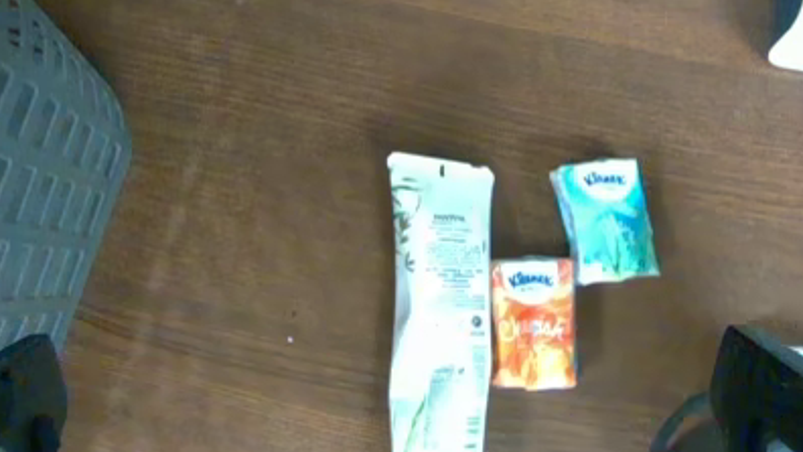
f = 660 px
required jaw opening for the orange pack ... 47 millimetres.
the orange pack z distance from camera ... 398 millimetres.
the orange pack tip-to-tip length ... 77 millimetres.
